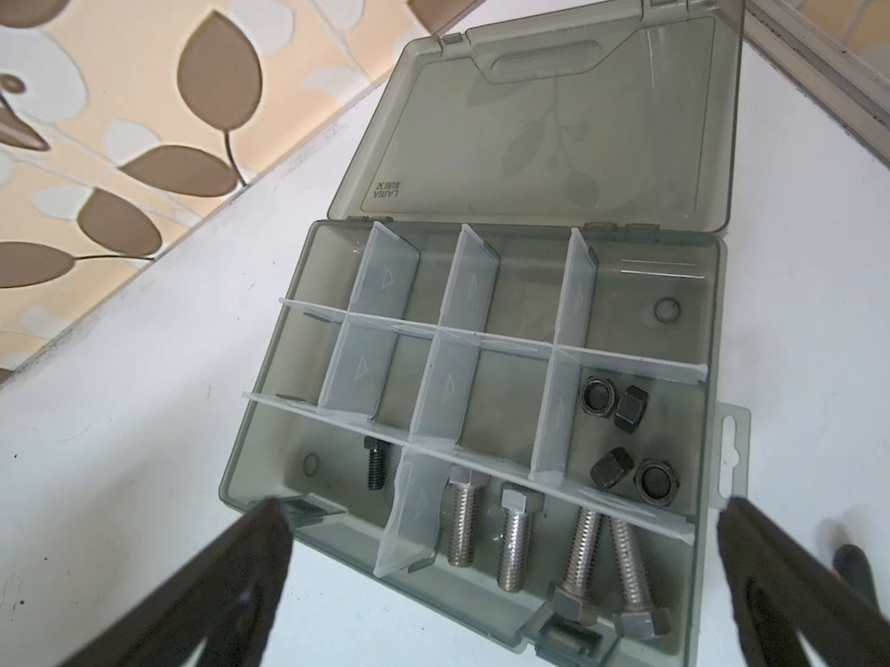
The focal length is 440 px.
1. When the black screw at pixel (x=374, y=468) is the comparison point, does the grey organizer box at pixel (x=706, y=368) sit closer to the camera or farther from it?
Closer.
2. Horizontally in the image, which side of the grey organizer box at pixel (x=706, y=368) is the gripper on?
Left.
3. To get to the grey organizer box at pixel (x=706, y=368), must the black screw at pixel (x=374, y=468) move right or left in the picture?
Right.
